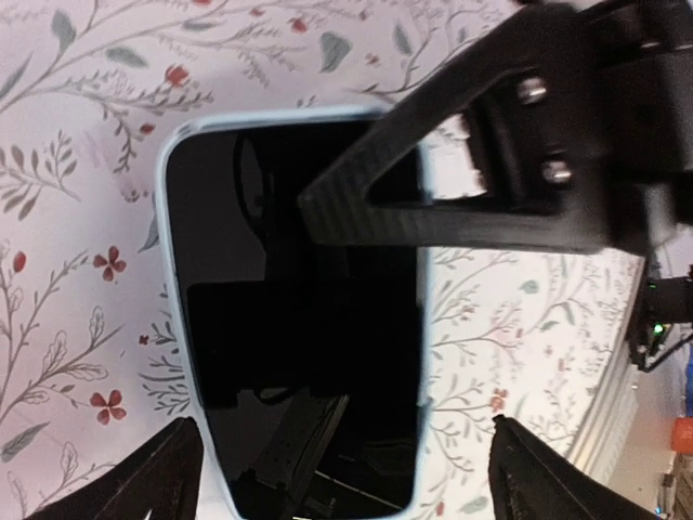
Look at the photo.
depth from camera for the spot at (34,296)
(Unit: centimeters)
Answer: roughly 10.4 cm
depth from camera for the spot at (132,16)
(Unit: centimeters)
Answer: roughly 13.3 cm
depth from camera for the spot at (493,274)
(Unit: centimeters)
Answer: roughly 22.2 cm
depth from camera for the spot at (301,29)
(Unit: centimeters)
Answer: roughly 17.9 cm
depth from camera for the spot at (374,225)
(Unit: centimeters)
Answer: roughly 8.9 cm
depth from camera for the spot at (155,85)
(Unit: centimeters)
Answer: roughly 13.7 cm
